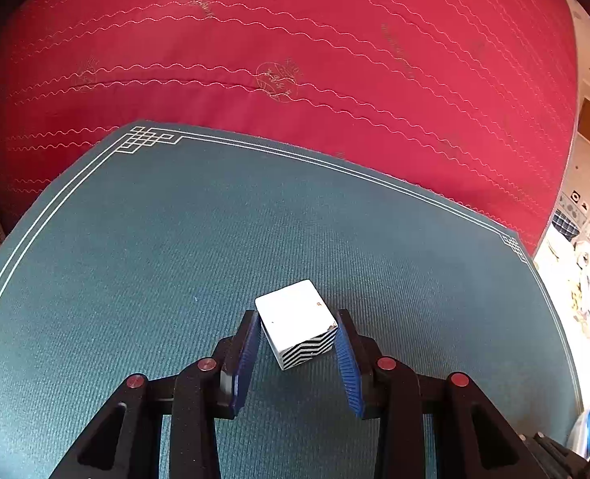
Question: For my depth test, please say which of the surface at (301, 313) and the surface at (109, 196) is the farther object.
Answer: The surface at (109, 196).

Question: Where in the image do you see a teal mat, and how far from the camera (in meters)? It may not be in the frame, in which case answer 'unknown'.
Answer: (136, 251), 0.149 m

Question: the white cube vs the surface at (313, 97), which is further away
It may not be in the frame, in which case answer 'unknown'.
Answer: The surface at (313, 97).

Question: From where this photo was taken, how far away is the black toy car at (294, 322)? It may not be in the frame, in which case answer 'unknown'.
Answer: unknown

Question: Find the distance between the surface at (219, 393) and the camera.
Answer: 0.065 m.

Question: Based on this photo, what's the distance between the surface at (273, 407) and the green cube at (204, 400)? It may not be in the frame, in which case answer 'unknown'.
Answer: unknown

